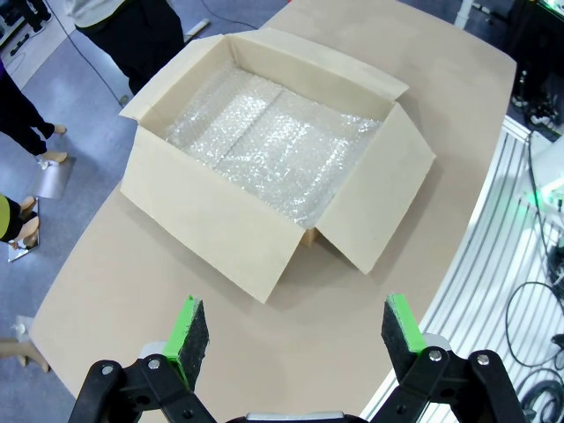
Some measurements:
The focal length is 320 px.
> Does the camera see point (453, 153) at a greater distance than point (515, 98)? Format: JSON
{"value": false}
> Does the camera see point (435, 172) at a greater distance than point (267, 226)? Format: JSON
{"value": true}
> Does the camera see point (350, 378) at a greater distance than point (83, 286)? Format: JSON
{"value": false}
